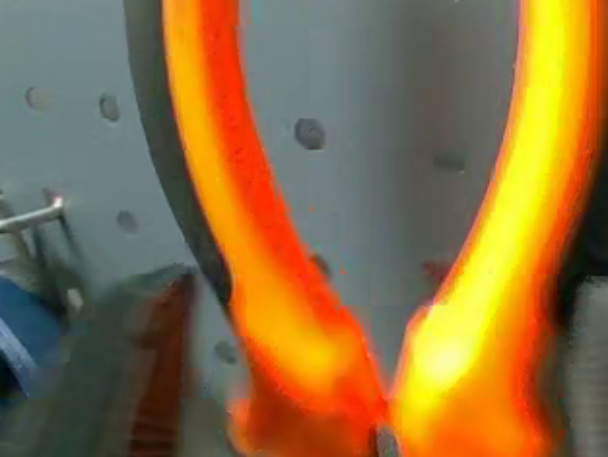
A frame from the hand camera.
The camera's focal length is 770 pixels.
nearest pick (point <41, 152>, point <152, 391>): point <152, 391>
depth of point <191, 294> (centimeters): 9
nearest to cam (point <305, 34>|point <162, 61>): point <162, 61>
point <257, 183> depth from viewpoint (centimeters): 9
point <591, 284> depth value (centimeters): 9
